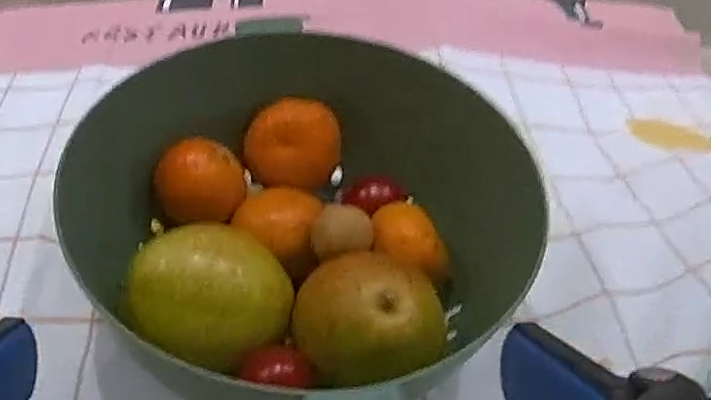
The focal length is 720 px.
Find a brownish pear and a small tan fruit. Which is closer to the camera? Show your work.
Brownish pear: pixel (367, 319), depth ≈ 24.9 cm
Small tan fruit: pixel (341, 232), depth ≈ 30.3 cm
Compare the depths: 24.9 < 30.3
Closer: brownish pear
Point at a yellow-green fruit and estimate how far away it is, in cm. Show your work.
Location: (211, 298)
Endpoints: (129, 265), (287, 322)
Size in pixels = √((287 - 129)² + (322 - 265)²) = 168 px
Physical size ≈ 6.5 cm
Distance from the camera = focal length · physical size / size in pixels = 720 · 6.5 / 168 = 27.9 cm
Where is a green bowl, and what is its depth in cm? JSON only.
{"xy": [467, 124], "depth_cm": 32.4}
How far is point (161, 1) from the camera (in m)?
0.566
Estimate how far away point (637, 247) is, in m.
0.333
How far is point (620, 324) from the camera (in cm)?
29.5
